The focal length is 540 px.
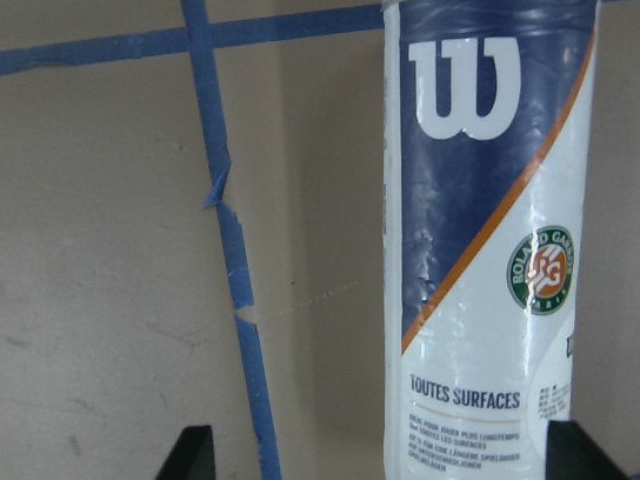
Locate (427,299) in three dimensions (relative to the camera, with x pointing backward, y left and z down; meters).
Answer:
(-0.185, -0.037, 0.020)

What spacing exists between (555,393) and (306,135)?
0.467 feet

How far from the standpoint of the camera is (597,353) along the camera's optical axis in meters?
0.26

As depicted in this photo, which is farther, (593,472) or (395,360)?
(395,360)

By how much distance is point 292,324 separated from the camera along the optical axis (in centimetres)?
25.7

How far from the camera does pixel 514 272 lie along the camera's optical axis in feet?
0.57

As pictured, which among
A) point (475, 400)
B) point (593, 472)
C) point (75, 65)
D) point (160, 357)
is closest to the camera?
point (593, 472)

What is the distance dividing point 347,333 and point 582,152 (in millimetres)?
133

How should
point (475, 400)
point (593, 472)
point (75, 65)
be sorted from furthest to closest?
point (75, 65)
point (475, 400)
point (593, 472)

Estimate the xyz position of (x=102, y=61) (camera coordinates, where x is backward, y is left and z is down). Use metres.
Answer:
(-0.230, 0.091, -0.075)

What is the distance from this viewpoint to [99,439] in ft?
0.88

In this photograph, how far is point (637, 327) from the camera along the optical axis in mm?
257

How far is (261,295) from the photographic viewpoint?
254 mm

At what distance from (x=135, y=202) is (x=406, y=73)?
0.14 metres

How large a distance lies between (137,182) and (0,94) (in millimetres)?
67

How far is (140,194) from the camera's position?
24.4 centimetres

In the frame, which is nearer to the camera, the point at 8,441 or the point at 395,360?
the point at 395,360

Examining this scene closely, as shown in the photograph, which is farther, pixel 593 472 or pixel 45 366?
pixel 45 366

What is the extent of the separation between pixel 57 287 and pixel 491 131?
0.661ft

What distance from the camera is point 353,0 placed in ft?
0.74

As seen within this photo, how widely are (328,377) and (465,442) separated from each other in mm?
87

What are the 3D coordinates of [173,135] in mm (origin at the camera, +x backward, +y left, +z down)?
(-238, 63, -45)

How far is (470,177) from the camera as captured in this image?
0.17 m
